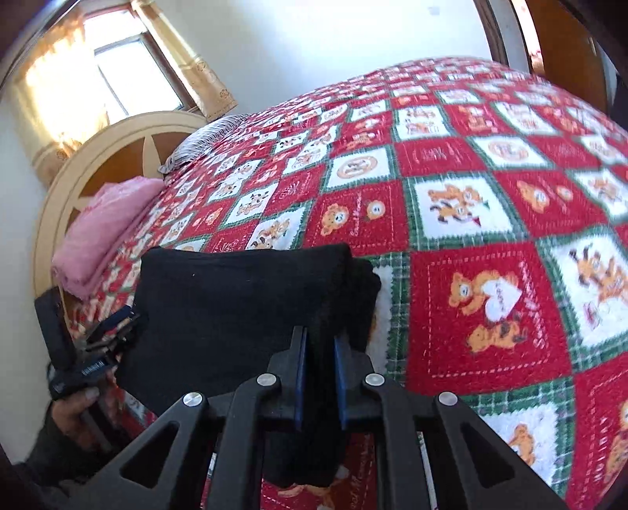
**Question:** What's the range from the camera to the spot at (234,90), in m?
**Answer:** 1.814

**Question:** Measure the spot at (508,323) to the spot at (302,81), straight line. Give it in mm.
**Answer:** 2416

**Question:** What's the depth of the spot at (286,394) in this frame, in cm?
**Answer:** 7.2

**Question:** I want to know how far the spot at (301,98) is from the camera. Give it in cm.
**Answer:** 99.7

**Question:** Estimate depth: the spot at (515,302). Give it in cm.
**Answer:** 10.4

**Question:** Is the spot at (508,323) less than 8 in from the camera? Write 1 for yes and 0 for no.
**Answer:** 1

